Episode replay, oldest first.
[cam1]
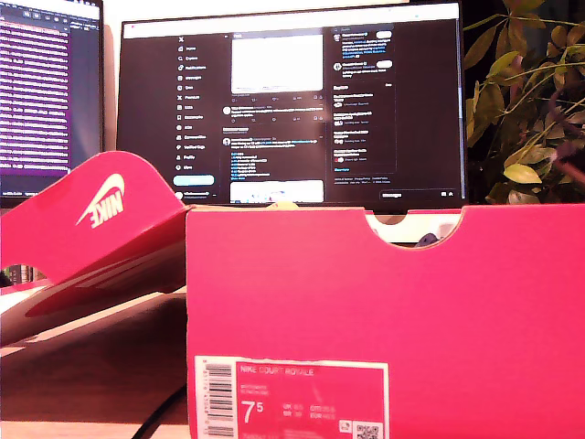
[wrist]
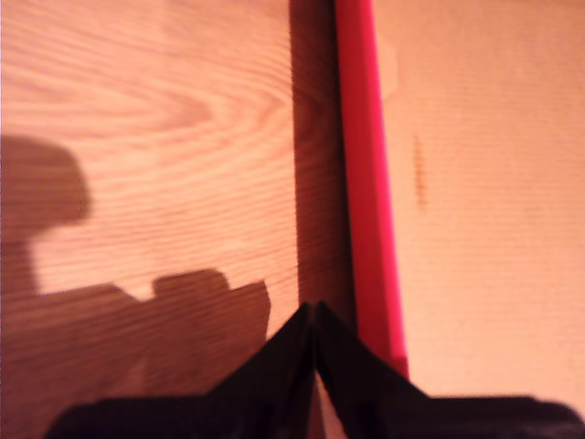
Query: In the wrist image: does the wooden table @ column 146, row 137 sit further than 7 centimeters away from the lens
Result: Yep
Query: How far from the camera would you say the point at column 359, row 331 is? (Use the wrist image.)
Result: 14.9 centimeters from the camera.
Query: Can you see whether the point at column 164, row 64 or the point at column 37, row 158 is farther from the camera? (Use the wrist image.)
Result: The point at column 164, row 64 is farther.
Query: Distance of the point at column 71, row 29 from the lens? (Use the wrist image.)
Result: Somewhere near 13.8 centimeters.
